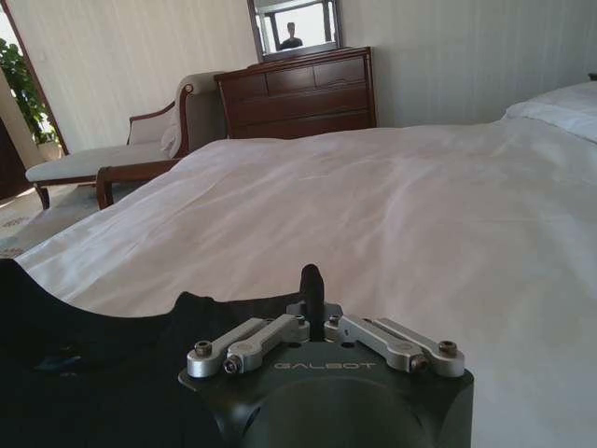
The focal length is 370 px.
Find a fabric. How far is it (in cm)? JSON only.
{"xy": [81, 163], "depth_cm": 308.1}
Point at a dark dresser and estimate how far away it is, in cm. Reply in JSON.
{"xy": [313, 93], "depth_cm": 259.5}
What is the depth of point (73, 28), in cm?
330.1
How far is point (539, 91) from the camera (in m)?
2.668
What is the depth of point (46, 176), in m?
3.147
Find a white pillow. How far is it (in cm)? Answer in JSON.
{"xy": [569, 107], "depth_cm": 85.8}
